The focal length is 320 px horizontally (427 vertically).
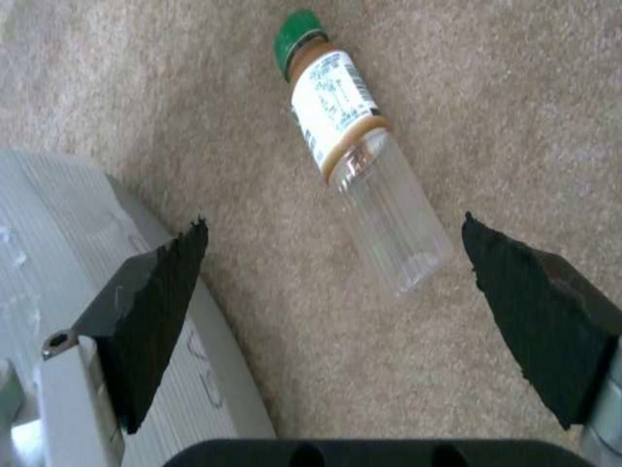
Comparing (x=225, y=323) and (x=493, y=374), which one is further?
(x=225, y=323)

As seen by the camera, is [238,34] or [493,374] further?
[238,34]

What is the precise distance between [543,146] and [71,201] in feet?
1.079

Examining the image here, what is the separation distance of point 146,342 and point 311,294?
7.58 inches

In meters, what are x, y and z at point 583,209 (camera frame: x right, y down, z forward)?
(0.172, -0.011, 0.201)

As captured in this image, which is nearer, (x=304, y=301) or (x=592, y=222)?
(x=592, y=222)

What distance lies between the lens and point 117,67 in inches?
14.75

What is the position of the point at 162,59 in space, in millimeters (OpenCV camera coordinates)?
(-164, -142, 344)

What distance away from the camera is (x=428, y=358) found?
23.7cm

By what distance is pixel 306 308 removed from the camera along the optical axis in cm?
27.4

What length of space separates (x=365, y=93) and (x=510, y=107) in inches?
3.92

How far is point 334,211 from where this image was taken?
0.265 m

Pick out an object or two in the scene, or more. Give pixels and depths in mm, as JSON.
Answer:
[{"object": "green-capped bottle", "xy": [359, 176], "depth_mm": 217}]

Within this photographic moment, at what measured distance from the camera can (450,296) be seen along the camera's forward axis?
0.231 metres

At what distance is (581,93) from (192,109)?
0.322m

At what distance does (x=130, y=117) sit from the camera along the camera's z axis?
1.196 ft

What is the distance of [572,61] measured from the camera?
0.664ft

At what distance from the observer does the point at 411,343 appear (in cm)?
24.1
